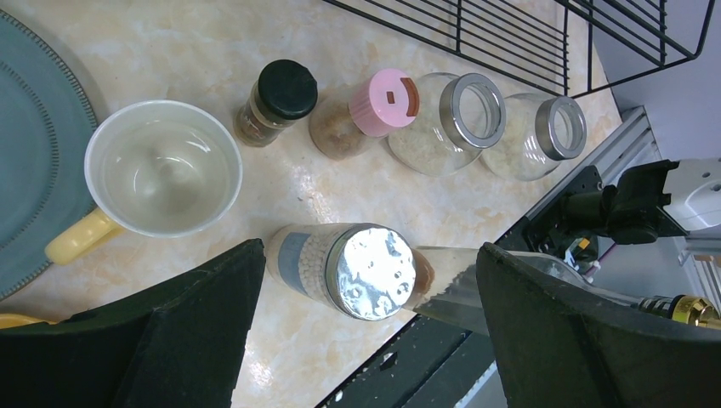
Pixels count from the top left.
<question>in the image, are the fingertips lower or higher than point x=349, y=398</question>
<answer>higher</answer>
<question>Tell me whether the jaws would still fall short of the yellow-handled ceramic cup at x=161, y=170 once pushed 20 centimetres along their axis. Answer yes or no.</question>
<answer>no</answer>
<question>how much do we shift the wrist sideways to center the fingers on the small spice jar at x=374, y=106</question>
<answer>right by 0.6 centimetres</answer>
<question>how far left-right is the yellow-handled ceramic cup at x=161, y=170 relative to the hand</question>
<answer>left by 16.7 centimetres</answer>
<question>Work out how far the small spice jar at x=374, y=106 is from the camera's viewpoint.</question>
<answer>about 27.4 centimetres</answer>
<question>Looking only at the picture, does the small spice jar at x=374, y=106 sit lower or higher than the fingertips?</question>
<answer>higher</answer>
